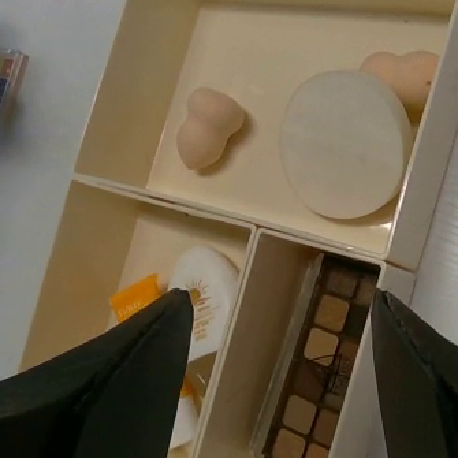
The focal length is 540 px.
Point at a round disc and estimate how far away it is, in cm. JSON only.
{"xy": [345, 140], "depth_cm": 31.0}
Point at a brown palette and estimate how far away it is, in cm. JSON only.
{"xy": [305, 419], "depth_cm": 31.2}
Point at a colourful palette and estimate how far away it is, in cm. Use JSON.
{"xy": [0, 67], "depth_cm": 50.6}
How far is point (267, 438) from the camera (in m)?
0.321
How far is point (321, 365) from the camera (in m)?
0.313
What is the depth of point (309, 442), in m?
0.310
